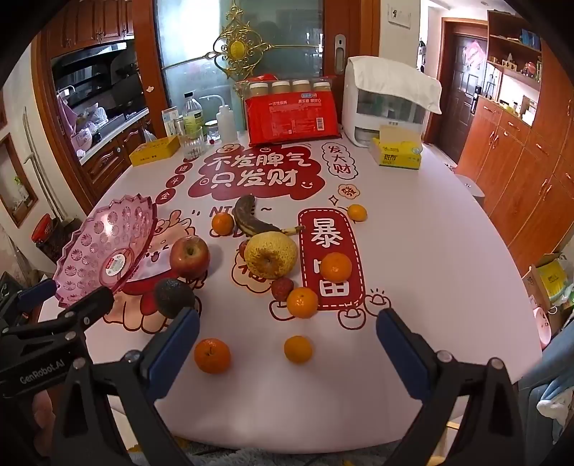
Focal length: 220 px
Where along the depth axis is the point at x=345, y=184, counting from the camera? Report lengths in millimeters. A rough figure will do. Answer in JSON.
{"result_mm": 481}

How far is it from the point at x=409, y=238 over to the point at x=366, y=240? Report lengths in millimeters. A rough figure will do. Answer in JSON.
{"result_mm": 93}

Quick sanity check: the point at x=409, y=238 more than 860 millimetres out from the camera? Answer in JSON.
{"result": false}

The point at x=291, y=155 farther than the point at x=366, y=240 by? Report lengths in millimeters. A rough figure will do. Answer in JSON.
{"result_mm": 210}

